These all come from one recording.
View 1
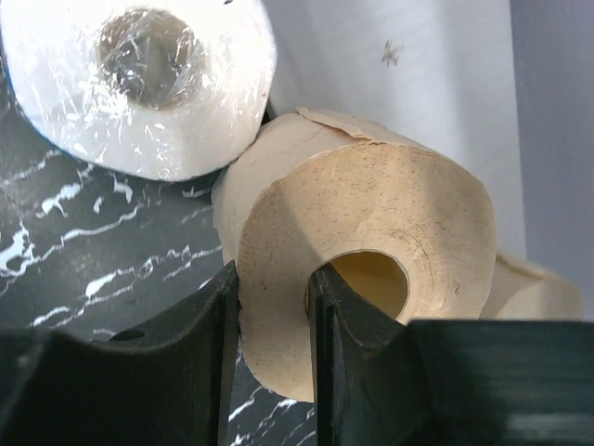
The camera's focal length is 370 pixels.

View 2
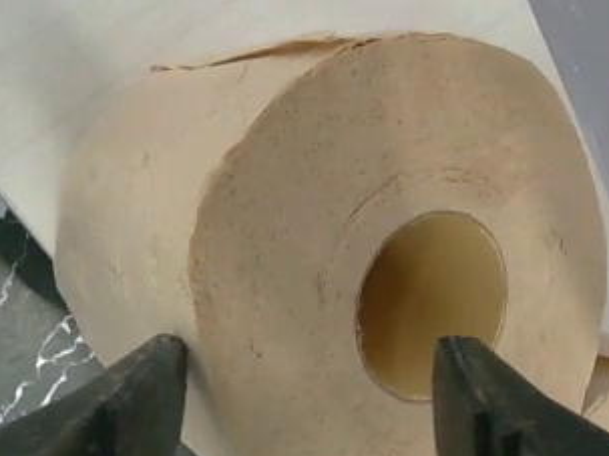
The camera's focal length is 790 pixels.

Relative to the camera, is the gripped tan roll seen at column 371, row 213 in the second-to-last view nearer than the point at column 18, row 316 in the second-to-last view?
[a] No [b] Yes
[b] Yes
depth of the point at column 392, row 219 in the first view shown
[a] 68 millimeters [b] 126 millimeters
[b] 126 millimeters
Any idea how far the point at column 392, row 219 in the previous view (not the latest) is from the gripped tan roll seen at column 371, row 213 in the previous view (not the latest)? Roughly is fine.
8 millimeters
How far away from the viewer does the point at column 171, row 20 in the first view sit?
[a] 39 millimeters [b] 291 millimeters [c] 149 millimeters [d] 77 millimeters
[c] 149 millimeters
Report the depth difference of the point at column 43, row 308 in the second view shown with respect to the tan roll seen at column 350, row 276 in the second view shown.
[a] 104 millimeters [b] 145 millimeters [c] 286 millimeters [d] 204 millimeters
[b] 145 millimeters
